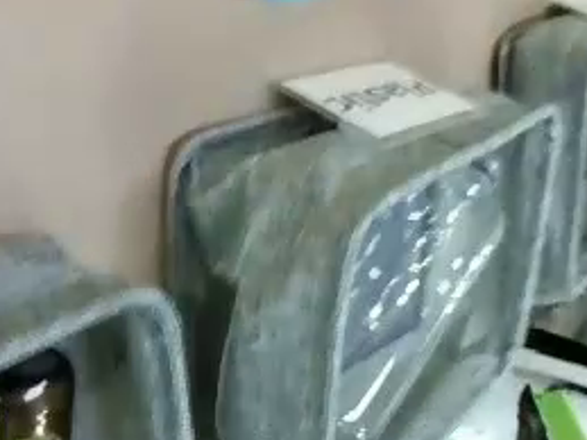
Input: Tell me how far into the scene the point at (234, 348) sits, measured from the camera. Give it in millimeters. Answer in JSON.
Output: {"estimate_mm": 392}
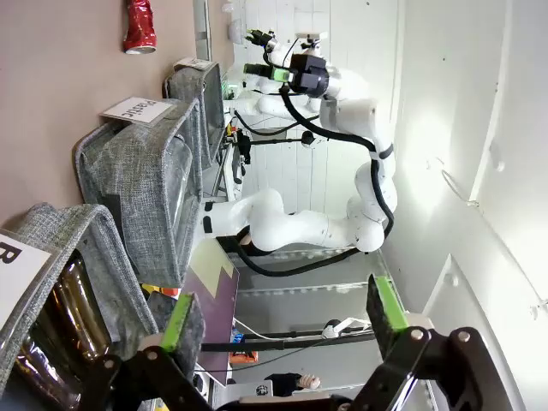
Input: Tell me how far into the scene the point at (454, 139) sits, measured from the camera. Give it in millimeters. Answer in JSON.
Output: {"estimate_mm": 2124}
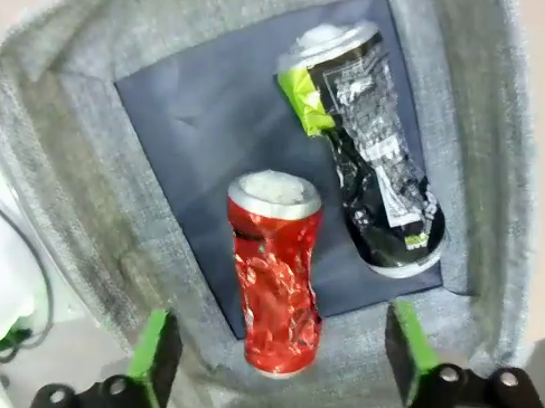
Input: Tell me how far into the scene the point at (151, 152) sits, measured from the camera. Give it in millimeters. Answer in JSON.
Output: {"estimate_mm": 234}
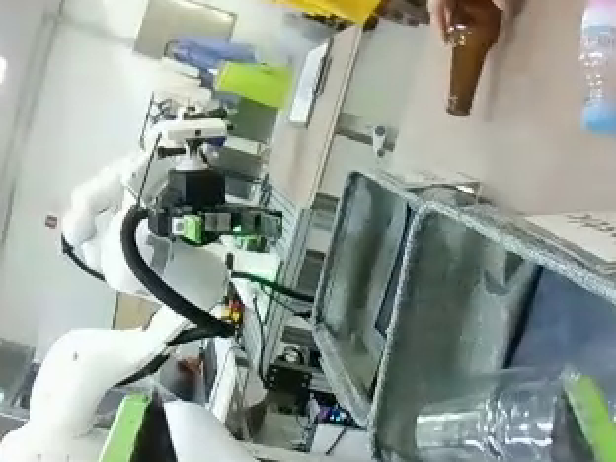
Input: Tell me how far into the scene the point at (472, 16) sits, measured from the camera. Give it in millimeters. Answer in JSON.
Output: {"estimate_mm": 712}
